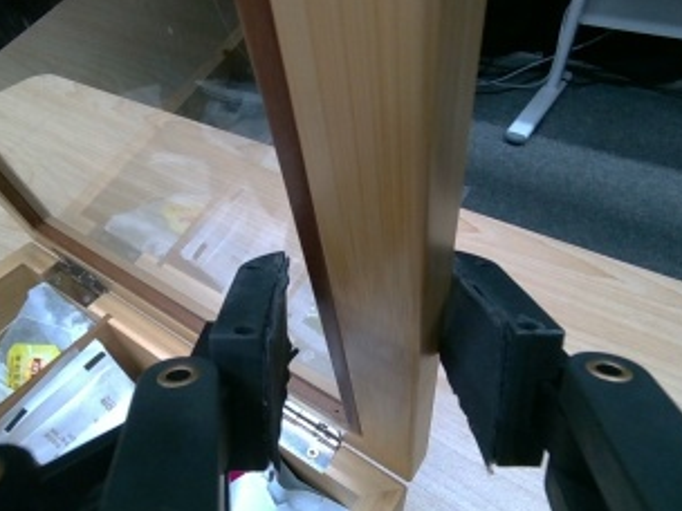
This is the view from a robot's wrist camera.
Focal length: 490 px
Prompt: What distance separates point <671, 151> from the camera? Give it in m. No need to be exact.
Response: 1.52m

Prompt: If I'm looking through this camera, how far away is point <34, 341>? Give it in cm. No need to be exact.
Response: 23cm

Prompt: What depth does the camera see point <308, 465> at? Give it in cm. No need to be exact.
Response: 18cm

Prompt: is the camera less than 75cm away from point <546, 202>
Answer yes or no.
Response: No

